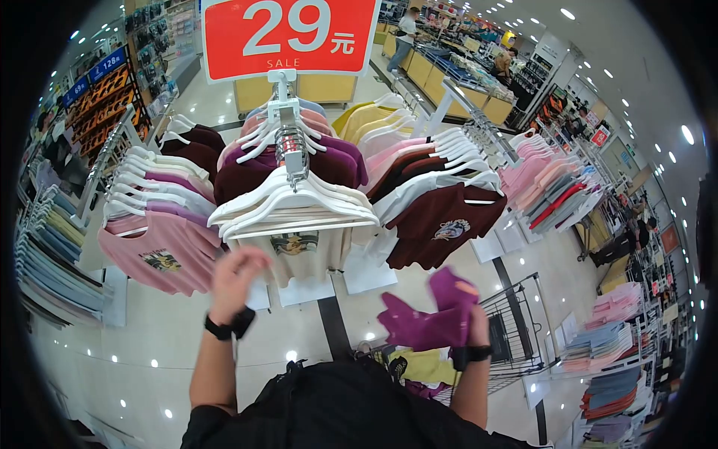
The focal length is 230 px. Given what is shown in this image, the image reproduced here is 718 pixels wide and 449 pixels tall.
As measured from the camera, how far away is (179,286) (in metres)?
0.743

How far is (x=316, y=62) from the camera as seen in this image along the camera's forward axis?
0.288m

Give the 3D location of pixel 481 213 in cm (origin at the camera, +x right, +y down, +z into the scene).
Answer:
(41.0, -6.2, 73.0)

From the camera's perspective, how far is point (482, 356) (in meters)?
0.423

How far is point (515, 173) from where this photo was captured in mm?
1453

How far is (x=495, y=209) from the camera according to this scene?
2.390 feet

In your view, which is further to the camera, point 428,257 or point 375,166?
point 428,257

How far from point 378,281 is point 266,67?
148.4cm

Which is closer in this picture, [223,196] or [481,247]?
[223,196]

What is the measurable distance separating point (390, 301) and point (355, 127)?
0.813 meters

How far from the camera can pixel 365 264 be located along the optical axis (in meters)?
1.613

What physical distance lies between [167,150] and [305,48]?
797 mm

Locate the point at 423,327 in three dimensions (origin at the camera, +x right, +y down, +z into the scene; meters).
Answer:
(0.139, 0.228, 0.499)

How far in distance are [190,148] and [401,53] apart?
13.086 feet

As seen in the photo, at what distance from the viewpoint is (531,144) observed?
1.311 metres

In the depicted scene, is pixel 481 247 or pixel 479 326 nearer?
pixel 479 326

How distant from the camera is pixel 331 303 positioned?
5.110 feet

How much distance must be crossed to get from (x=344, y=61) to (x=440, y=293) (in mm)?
515

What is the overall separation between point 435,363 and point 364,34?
3.882ft

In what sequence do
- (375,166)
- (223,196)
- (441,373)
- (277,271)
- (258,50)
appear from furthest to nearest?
(441,373), (277,271), (375,166), (223,196), (258,50)

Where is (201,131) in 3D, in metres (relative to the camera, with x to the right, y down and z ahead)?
(-0.690, -0.423, 0.720)

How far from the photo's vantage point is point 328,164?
57.6 centimetres

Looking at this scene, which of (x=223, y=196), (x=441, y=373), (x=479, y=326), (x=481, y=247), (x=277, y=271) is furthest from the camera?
(x=481, y=247)
